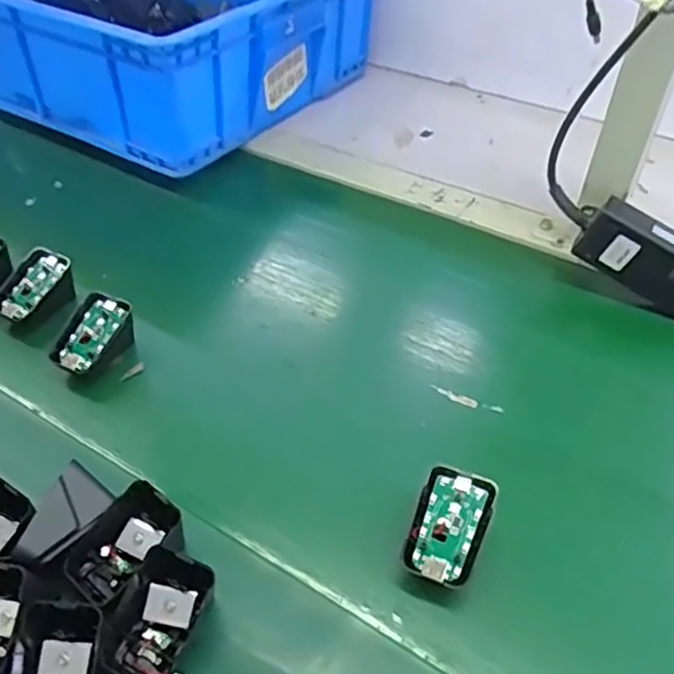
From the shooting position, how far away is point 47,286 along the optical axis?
570 mm

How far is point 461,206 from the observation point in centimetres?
70.3

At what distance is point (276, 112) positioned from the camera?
83.5 centimetres

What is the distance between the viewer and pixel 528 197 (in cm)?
71.3

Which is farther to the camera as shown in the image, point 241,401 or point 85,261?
point 85,261

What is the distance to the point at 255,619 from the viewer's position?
372 mm

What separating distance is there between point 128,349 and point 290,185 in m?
0.337

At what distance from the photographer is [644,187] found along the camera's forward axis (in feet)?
2.418

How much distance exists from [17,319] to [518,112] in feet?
2.089

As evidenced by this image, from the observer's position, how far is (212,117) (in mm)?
727

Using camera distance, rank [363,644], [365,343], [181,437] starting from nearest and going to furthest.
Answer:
[363,644] → [181,437] → [365,343]

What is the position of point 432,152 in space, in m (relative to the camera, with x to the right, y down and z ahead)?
(0.108, -0.212, 0.804)

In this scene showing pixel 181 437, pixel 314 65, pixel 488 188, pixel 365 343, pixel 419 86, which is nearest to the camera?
pixel 181 437

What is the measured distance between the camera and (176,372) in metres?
0.547

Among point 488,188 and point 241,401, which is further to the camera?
point 488,188

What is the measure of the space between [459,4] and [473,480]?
29.08 inches

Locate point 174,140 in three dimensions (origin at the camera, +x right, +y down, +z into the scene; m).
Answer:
(-0.175, -0.208, 0.725)

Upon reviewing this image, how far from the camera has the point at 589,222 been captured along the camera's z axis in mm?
583

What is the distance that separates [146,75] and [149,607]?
0.523 m

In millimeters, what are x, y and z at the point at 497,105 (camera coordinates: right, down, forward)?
(200, -290, 888)

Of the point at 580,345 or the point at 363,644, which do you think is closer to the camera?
the point at 363,644

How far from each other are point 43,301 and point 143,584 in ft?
0.970
